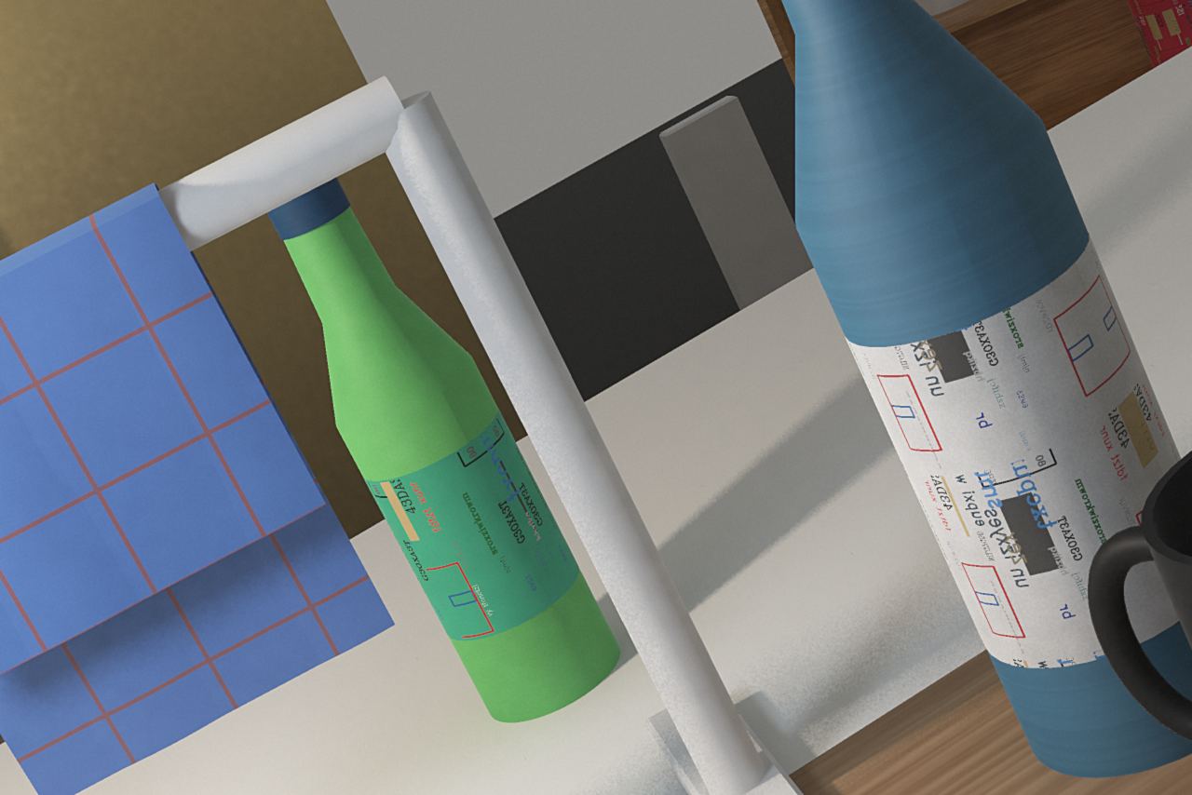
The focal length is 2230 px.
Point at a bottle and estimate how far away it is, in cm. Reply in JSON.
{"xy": [447, 475], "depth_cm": 85.7}
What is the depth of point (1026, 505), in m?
0.633
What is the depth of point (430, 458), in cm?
85.4
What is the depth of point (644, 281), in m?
4.076
